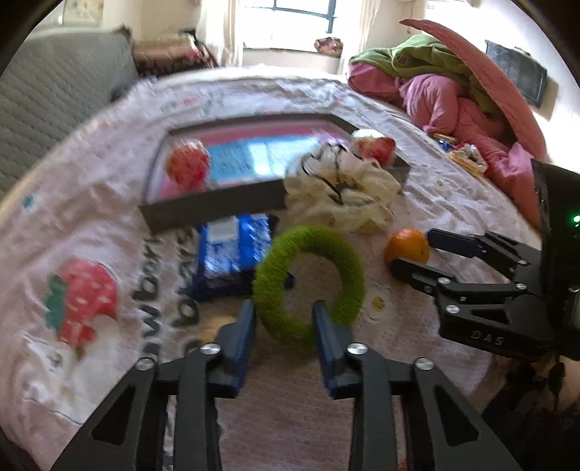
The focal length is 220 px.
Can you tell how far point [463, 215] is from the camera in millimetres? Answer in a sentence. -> The distance from the camera to point [463, 215] is 241 millimeters.
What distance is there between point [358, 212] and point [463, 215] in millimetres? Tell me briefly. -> Straight-line distance, point [358, 212] to point [463, 215]: 236 millimeters.
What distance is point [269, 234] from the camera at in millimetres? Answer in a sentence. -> By my estimate, point [269, 234] is 152 millimeters from the camera.
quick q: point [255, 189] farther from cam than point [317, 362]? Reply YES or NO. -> YES
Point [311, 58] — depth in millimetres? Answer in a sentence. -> The distance between the lens and point [311, 58] is 2069 millimeters.
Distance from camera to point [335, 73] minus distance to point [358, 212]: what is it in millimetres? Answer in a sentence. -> Relative to point [358, 212], point [335, 73] is further back by 2162 millimeters.
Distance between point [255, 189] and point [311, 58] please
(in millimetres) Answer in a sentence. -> The 3D distance between point [255, 189] and point [311, 58] comes to 3049 millimeters.
